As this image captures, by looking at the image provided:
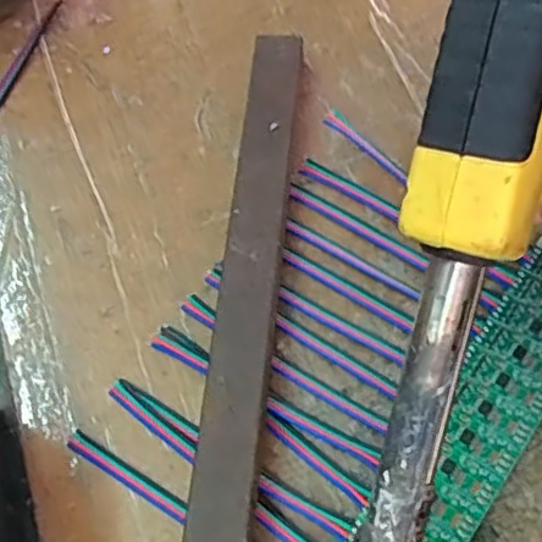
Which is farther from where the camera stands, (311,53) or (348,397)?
(311,53)

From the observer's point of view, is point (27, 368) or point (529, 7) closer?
point (529, 7)

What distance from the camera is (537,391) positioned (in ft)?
0.809

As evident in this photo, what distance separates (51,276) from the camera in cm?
28.9

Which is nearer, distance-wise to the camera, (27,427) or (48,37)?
(27,427)

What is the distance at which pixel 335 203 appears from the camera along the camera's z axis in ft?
0.971

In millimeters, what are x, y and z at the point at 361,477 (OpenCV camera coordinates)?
(30, 69, 245)

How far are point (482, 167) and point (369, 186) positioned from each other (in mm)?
134

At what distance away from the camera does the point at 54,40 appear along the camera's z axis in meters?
0.346

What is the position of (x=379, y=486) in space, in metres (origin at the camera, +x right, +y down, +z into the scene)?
(0.027, 0.054, 0.186)

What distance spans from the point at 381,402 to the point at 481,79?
127mm

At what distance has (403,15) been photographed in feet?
1.113

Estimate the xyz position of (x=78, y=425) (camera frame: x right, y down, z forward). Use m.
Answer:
(-0.067, 0.054, 0.261)

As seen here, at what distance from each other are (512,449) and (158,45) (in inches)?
9.11

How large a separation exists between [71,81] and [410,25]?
0.154m

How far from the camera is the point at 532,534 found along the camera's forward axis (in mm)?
233

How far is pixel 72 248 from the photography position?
29.5 cm

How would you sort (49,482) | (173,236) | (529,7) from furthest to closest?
(173,236) > (49,482) > (529,7)

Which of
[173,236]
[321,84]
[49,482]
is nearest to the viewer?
[49,482]

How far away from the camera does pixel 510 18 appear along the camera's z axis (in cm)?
16.2

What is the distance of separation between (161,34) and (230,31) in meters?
0.032

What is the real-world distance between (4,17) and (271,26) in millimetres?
123

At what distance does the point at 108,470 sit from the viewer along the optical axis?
0.828 ft
